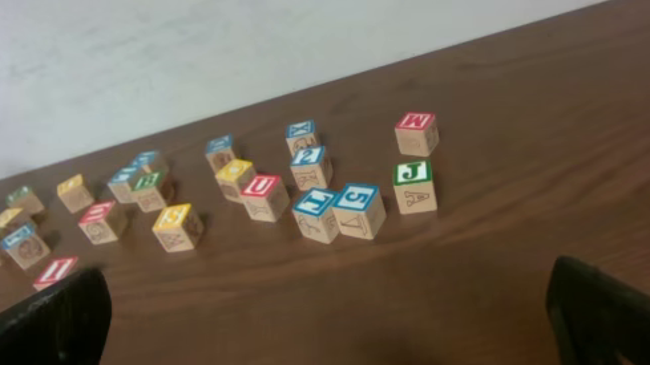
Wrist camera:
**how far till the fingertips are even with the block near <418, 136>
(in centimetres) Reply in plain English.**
Projected onto the approach axis, the distance from the fingertips to the block near <418, 136> comes to 30 centimetres.

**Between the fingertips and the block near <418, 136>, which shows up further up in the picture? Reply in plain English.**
In the picture, the block near <418, 136> appears further up.

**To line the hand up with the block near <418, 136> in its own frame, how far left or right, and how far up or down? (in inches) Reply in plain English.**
To line the gripper up with the block near <418, 136> in its own frame, it should move 3 inches right and 3 inches down.

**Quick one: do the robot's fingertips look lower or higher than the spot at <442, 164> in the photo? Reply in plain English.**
The robot's fingertips are lower in the photo.

